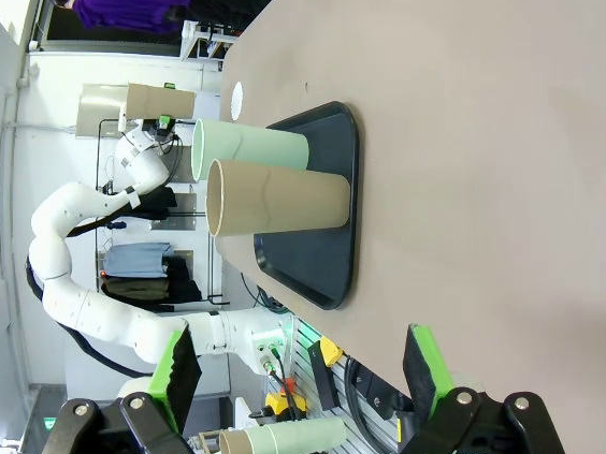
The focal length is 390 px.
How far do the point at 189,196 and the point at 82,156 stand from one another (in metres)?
1.306

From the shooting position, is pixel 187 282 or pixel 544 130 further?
pixel 187 282

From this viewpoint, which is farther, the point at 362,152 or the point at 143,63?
the point at 143,63

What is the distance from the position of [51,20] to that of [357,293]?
4934 mm

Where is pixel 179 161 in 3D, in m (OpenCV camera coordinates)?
(-1.353, -0.726, 4.120)

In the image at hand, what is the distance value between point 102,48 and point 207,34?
1807 millimetres

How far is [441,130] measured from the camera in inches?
12.84

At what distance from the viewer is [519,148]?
25.2cm

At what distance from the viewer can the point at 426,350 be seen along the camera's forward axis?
114mm

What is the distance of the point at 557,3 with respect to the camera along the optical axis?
204mm

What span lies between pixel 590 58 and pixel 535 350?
205 mm

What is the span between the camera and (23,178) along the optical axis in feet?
11.326

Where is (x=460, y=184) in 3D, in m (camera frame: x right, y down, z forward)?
(0.132, -0.036, 0.308)

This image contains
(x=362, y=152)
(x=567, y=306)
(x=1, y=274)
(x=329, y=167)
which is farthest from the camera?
(x=1, y=274)

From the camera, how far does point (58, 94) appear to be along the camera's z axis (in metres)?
3.525

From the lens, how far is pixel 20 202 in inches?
136.34

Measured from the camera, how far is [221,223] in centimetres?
38.6

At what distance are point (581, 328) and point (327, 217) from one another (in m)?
0.298

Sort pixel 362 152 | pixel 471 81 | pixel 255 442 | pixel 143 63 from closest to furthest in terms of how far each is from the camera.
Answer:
pixel 471 81 < pixel 362 152 < pixel 255 442 < pixel 143 63

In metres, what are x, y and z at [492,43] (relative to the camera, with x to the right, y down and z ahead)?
(0.153, -0.148, 0.265)

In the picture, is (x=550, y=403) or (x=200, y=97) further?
(x=200, y=97)

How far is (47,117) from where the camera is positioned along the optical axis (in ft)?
11.492

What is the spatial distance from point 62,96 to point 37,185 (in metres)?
1.017
